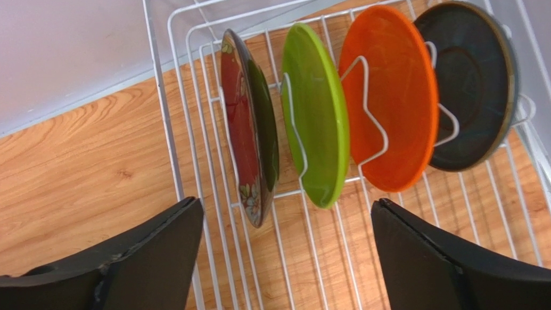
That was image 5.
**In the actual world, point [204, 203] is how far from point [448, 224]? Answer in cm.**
24.9

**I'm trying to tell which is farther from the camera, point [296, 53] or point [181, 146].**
point [181, 146]

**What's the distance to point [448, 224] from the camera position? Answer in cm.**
33.9

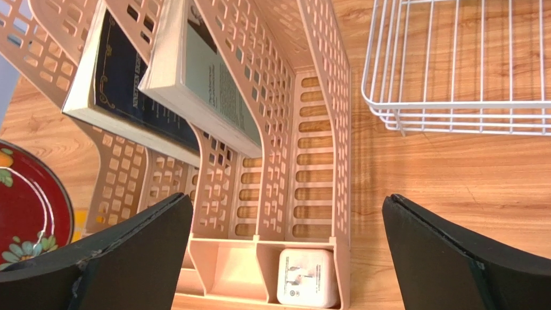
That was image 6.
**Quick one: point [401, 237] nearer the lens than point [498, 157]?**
Yes

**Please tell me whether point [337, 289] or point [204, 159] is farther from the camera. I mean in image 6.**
point [204, 159]

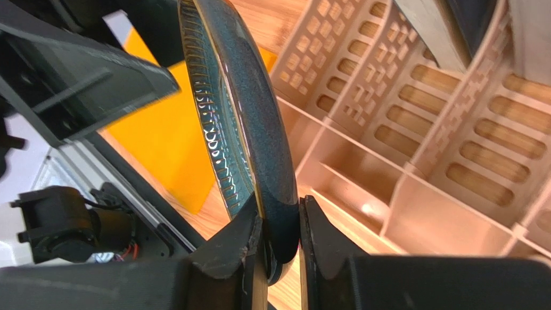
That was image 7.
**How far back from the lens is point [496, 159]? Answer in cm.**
29.8

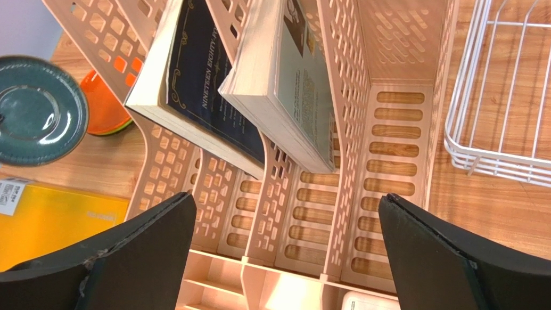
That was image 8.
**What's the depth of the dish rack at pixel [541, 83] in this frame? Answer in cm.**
38.5

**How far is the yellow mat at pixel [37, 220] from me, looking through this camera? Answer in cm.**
54.8

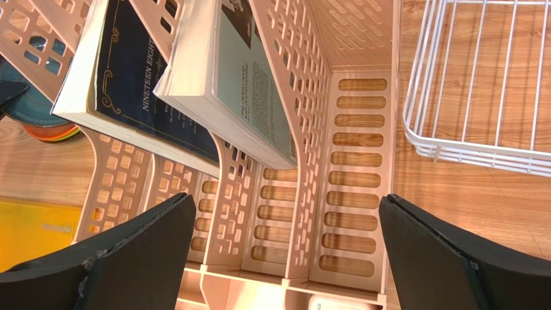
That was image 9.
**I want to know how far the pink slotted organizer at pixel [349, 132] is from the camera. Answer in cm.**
40.4

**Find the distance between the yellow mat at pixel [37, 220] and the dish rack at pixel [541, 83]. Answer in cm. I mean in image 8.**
72.7

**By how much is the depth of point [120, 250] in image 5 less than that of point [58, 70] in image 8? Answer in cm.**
36.8

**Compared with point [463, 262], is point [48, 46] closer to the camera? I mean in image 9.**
No

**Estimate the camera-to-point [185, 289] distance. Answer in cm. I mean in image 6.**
44.9

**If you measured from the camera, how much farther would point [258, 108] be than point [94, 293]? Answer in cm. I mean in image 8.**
20.5

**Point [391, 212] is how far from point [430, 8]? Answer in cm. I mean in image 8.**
26.0

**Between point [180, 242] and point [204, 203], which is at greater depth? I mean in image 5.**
point [204, 203]

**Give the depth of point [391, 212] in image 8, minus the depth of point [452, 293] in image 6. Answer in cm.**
4.6

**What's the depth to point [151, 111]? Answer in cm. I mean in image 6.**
38.7

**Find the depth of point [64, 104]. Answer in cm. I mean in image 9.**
26.0

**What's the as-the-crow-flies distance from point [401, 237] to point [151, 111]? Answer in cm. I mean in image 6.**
33.2

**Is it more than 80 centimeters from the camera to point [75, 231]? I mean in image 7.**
No

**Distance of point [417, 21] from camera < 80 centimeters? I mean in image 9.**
Yes

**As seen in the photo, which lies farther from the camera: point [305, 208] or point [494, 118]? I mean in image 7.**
point [494, 118]

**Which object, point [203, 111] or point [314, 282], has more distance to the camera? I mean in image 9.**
point [314, 282]

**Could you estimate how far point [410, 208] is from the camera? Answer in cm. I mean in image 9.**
11.8

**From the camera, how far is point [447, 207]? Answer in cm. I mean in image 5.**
34.1

